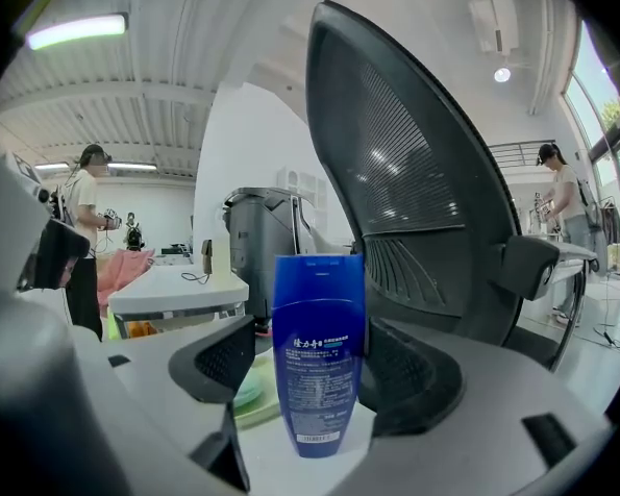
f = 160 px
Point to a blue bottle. [318, 346]
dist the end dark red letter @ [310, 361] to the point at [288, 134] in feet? No end dark red letter in view.
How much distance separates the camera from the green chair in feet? No green chair in this image.
